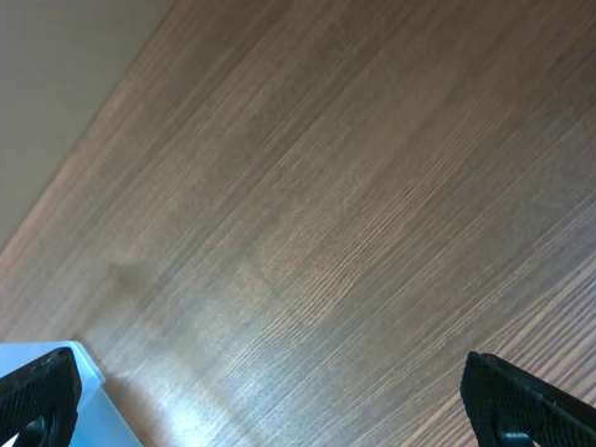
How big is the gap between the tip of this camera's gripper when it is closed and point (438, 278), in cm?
28.5

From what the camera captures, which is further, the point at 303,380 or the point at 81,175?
the point at 81,175

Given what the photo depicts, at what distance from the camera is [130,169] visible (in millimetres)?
474

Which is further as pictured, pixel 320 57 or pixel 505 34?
pixel 320 57

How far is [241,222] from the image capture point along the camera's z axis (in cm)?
41.8

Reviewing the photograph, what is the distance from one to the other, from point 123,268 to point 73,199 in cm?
12.3

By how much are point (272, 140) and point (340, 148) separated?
73 millimetres

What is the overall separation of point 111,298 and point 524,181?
1.443 ft

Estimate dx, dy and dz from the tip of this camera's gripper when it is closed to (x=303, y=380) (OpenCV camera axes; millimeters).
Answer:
(9, 112, 282)

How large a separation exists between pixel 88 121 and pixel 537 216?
1.670 feet

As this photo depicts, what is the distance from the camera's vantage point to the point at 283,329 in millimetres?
389

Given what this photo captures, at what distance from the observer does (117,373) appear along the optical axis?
443mm

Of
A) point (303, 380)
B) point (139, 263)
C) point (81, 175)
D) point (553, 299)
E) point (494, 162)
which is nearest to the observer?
point (553, 299)

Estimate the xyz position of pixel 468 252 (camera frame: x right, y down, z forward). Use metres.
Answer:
(0.144, 0.025, 0.346)

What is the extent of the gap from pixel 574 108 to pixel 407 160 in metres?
0.136

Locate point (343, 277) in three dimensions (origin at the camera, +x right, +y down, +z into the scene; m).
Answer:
(0.042, 0.050, 0.377)

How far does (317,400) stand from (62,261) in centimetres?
35.4

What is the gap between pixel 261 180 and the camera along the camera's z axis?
417mm

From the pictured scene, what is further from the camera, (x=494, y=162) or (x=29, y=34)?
(x=29, y=34)

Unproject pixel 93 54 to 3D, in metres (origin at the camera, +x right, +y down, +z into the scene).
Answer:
(-0.238, -0.197, 0.455)

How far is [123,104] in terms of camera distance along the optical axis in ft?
1.609

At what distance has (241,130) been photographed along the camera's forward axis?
43.2 cm

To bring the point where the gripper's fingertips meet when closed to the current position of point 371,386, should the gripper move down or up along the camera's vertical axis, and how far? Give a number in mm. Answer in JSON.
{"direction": "down", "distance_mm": 109}

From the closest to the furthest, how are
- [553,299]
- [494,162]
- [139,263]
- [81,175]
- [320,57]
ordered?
[553,299] < [494,162] < [320,57] < [139,263] < [81,175]

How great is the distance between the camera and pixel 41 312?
0.491 meters

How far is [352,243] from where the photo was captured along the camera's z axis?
1.241 ft

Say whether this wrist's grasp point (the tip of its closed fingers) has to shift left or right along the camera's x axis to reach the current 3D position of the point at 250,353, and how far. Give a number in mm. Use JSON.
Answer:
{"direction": "left", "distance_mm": 43}
